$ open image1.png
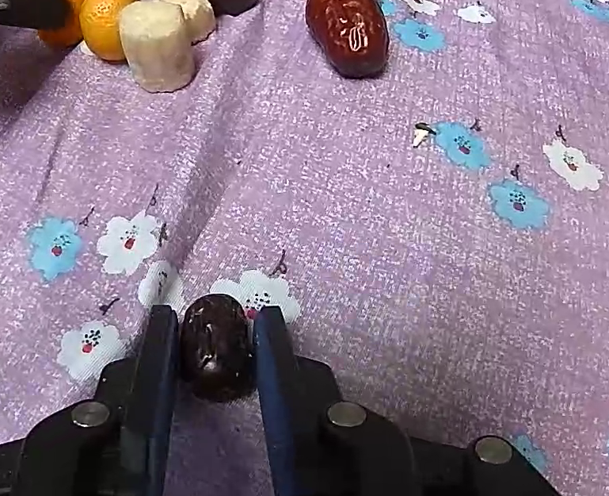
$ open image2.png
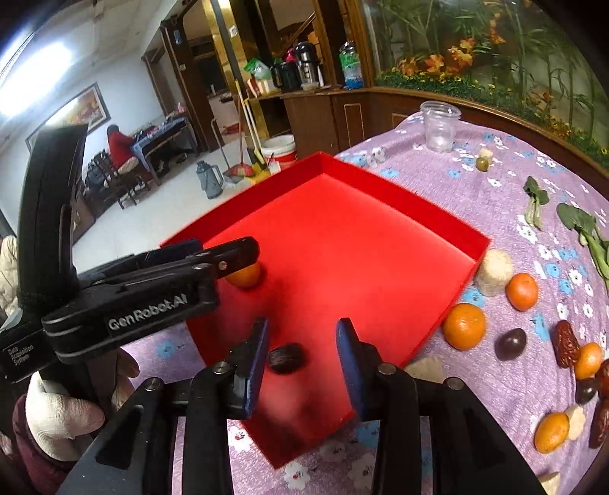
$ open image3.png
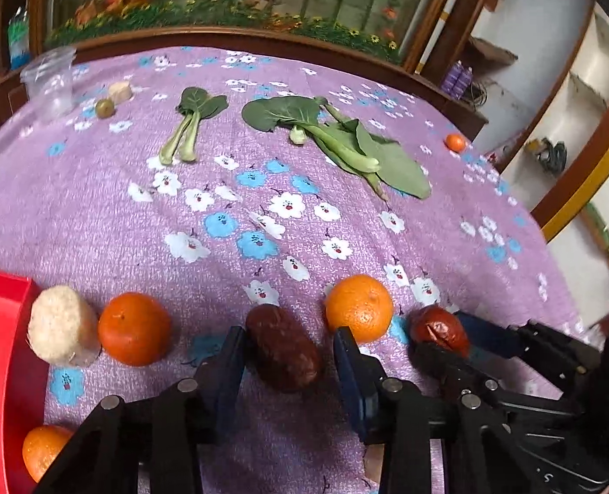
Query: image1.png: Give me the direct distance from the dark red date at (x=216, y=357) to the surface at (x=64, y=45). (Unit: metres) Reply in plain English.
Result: Approximately 0.173 metres.
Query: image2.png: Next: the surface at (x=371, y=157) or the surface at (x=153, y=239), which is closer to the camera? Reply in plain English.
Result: Looks like the surface at (x=371, y=157).
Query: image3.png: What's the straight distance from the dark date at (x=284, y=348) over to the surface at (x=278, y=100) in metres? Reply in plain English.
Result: About 0.275 metres apart.
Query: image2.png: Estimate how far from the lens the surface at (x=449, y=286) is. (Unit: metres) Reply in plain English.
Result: It's about 0.170 metres away.
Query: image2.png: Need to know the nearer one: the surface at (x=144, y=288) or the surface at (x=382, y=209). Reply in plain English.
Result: It looks like the surface at (x=144, y=288) is nearer.
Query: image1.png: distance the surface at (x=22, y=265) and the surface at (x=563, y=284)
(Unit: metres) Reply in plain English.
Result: I get 0.176 metres.
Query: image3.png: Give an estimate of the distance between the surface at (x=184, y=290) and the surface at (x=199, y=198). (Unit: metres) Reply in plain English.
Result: approx 0.069 metres
